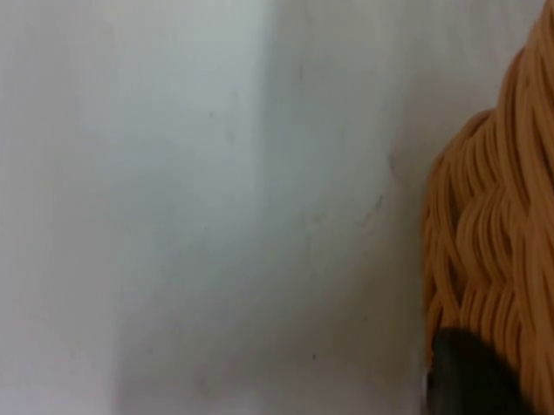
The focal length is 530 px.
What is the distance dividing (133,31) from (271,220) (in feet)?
0.19

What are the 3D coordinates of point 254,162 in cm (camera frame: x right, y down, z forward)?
(-0.6, -1.2, 13.9)

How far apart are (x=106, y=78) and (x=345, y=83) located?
0.07m

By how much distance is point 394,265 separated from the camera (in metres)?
0.15

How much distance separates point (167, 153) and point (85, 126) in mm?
19

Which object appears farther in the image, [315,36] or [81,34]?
[315,36]

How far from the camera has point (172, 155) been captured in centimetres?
13.0

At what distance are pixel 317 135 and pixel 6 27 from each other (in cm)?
7.9

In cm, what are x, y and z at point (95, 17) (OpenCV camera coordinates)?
(-4.2, -4.4, 12.7)

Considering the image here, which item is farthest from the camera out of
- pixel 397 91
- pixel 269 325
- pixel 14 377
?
pixel 397 91

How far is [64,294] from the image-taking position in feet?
0.38

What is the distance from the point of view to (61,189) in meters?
0.12

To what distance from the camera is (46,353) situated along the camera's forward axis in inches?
4.49

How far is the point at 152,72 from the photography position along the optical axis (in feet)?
0.43

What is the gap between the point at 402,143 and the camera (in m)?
0.16

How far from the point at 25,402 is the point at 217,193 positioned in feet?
0.20

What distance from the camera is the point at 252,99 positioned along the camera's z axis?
142mm

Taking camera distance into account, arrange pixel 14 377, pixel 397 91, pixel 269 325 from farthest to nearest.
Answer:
pixel 397 91, pixel 269 325, pixel 14 377

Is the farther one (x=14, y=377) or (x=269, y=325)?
(x=269, y=325)

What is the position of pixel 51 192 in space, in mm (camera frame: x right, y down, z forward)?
(-49, -3, 118)

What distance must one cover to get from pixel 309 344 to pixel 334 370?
10mm

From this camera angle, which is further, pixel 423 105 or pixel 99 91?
pixel 423 105

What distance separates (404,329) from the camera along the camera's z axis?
5.98 inches
